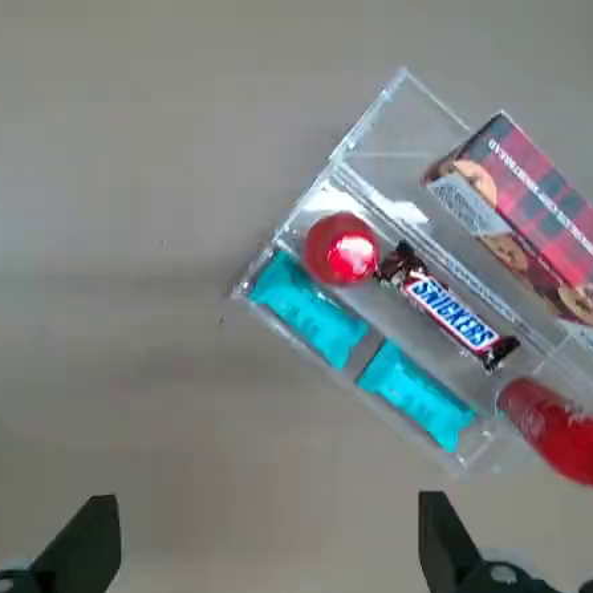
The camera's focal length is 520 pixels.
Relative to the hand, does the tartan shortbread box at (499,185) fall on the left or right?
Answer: right
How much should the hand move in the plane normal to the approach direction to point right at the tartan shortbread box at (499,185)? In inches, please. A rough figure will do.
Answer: 5 right, 4 up
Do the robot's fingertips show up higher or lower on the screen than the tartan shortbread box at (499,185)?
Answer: lower
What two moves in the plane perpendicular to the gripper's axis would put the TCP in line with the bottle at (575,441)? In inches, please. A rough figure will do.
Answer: 8 right, 2 down
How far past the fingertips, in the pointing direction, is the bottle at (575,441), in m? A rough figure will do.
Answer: 0.19
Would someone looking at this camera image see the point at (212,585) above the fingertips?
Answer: no
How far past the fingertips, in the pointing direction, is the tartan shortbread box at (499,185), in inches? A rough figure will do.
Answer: 6
